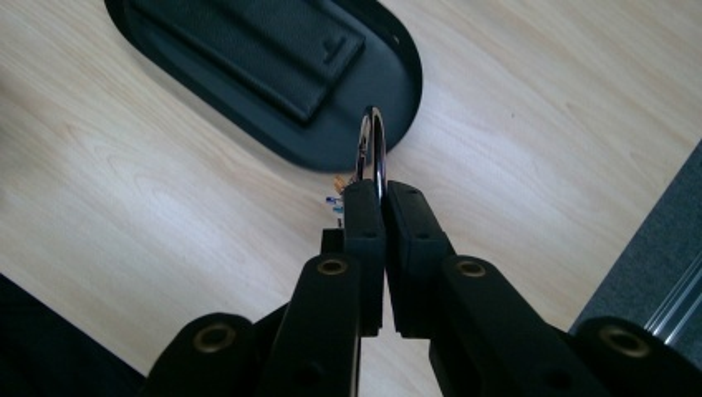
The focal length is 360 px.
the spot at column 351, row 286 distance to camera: 67 mm
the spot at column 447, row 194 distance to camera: 328 mm
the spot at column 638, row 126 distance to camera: 334 mm
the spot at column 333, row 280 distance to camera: 69 mm
